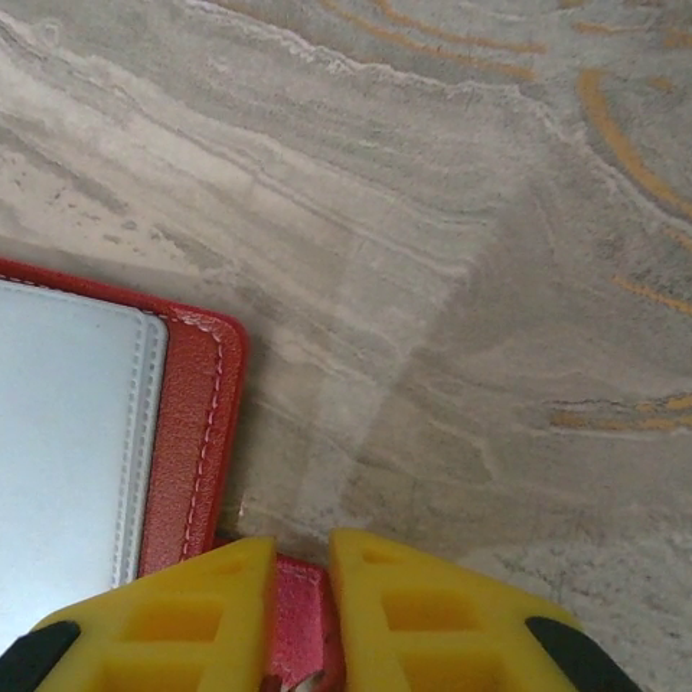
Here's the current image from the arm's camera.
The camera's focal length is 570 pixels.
Q1. If the marble seen at (x=469, y=215) and the wallet seen at (x=36, y=418) swapped places, which one would move leftward in the picture, the marble seen at (x=469, y=215) or the wallet seen at (x=36, y=418)?
A1. the marble

Q2. In a frame centered on the marble seen at (x=469, y=215) with image x pointing right, is the x coordinate of the wallet seen at (x=36, y=418) positive or negative?
A2. negative

Q3. Turn the image a quarter turn anticlockwise: which of the marble seen at (x=469, y=215) or the wallet seen at (x=36, y=418) is then nearer the right-hand edge?
A3. the wallet

